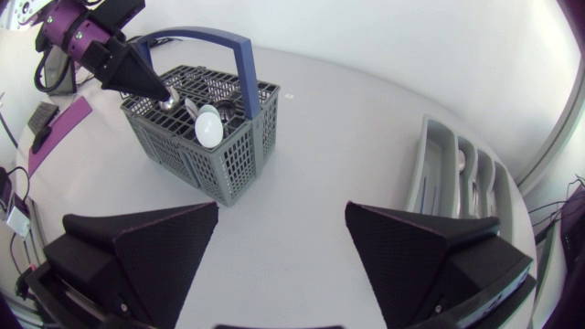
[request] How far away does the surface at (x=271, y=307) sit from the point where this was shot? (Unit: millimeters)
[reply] 196mm.
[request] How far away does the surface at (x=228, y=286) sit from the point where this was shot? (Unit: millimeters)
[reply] 210mm.
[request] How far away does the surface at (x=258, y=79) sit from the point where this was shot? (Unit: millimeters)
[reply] 535mm.
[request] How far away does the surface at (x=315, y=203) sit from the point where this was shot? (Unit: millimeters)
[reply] 296mm.
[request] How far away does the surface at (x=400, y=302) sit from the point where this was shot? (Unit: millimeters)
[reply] 49mm.
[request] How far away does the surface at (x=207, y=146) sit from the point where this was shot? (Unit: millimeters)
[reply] 205mm.
